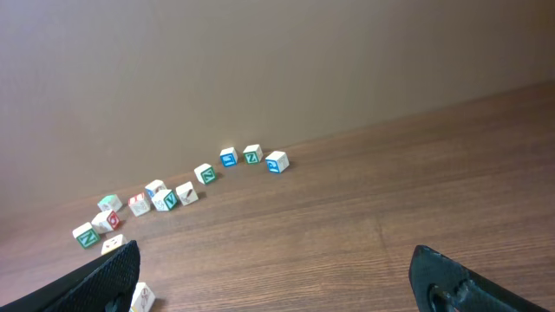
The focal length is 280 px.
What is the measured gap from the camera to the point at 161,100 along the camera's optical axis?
0.60 meters

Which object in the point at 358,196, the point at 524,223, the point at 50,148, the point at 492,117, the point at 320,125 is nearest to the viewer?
the point at 524,223

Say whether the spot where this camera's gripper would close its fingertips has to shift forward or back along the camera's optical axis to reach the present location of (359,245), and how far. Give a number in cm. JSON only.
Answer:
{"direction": "forward", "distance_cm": 23.0}

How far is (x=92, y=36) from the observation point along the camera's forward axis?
549 mm

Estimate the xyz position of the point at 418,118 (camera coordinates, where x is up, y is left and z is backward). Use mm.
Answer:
(75, -291, -569)

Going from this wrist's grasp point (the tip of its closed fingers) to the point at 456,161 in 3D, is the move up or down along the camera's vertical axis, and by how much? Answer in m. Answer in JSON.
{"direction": "up", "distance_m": 0.026}

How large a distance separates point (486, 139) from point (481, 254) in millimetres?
244

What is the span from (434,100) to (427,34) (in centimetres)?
13.3

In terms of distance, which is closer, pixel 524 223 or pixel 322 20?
pixel 524 223

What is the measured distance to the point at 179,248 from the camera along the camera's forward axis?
0.42 m

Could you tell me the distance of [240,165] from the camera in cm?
61.7

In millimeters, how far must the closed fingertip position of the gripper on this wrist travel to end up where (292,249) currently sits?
270

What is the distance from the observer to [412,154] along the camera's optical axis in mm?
459

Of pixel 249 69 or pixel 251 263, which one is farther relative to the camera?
pixel 249 69

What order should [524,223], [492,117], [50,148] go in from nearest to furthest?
[524,223], [492,117], [50,148]

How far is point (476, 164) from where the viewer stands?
15.42 inches

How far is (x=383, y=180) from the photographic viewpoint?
16.51 inches

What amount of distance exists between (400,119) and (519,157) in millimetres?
236

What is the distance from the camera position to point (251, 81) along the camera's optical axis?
1.900 ft

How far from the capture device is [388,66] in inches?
21.81

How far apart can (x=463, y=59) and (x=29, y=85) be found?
0.89 m

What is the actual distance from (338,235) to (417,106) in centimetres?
38.0

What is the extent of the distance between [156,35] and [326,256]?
50.5 cm

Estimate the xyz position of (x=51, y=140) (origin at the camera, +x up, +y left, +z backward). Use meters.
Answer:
(0.034, 0.526, -0.656)

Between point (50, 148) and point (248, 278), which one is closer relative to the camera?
point (248, 278)

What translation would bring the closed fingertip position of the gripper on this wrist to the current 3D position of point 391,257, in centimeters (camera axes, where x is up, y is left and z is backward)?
(-7.4, -12.4, -20.4)

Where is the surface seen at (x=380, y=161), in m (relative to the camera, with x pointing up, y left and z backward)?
(-0.010, -0.175, -0.468)
